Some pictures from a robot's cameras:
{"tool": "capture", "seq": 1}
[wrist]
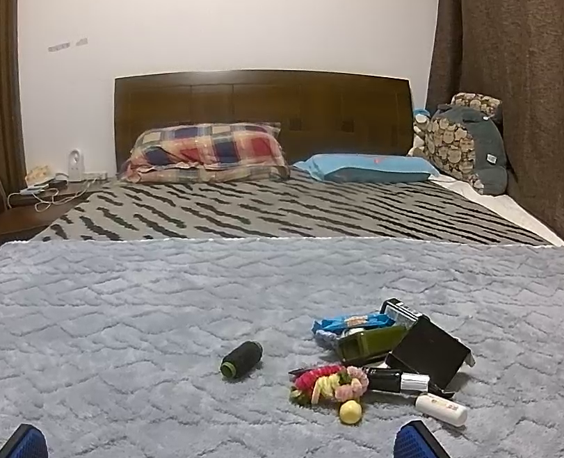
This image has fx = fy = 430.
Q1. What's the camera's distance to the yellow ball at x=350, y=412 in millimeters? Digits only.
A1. 363

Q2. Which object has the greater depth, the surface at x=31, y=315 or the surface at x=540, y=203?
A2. surface at x=540, y=203

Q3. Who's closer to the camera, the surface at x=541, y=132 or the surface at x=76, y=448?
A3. surface at x=76, y=448

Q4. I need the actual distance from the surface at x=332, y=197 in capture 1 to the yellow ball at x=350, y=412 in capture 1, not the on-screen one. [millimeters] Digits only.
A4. 1097

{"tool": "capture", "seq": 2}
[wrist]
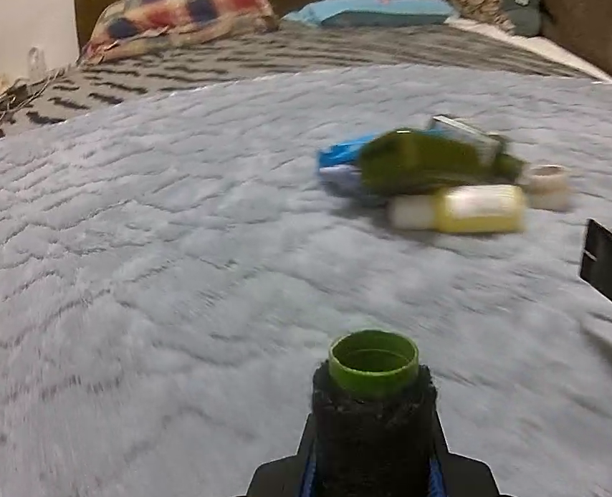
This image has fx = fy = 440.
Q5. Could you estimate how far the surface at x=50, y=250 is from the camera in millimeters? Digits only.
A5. 289

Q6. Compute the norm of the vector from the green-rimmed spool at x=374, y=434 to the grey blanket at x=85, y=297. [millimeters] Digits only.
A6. 216

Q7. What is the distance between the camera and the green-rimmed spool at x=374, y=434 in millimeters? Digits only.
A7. 79

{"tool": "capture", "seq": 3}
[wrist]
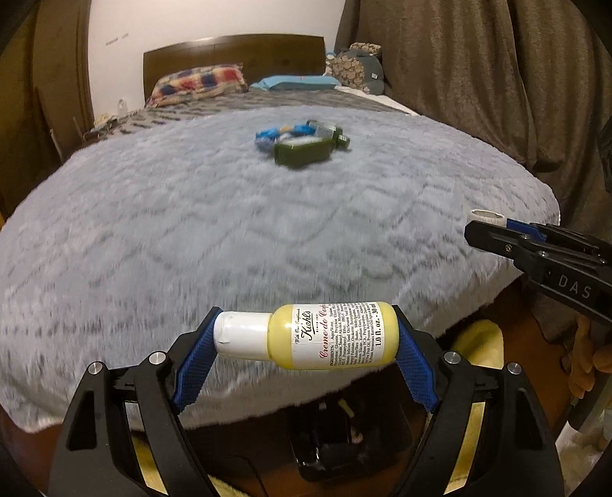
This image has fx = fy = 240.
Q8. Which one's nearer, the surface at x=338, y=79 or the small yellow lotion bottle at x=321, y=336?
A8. small yellow lotion bottle at x=321, y=336

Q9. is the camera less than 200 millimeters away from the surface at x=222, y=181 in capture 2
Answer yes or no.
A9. No

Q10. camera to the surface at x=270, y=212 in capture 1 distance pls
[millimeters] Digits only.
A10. 1214

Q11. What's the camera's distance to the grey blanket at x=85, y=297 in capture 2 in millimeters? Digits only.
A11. 239

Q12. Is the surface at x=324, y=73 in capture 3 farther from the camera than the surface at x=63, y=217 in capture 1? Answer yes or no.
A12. Yes

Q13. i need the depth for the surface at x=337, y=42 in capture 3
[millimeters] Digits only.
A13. 1500

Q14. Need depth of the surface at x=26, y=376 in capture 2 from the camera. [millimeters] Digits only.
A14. 190

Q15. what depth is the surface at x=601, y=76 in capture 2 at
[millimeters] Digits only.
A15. 935

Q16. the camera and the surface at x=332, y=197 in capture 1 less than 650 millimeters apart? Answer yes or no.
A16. No

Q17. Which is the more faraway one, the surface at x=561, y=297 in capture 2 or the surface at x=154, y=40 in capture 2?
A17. surface at x=154, y=40 in capture 2

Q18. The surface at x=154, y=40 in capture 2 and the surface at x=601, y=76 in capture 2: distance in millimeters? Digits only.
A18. 1336

